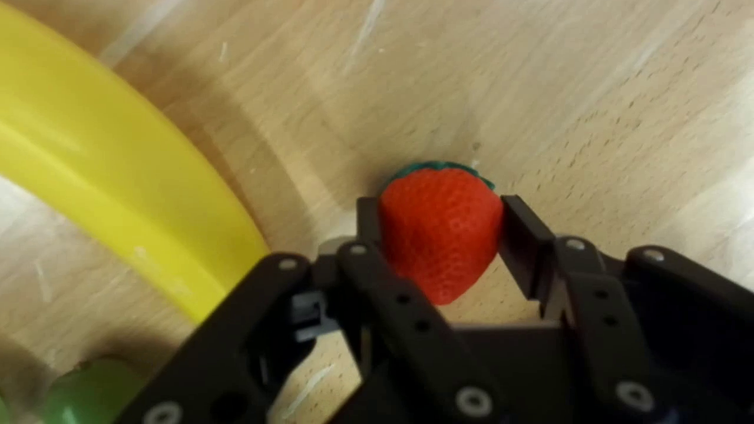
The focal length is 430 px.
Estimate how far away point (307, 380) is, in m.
0.21
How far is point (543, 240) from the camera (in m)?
0.13
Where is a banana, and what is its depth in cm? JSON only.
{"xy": [129, 159], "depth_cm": 11.9}
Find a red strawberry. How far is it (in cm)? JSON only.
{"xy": [442, 247], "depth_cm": 14.4}
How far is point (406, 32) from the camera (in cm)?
14.9
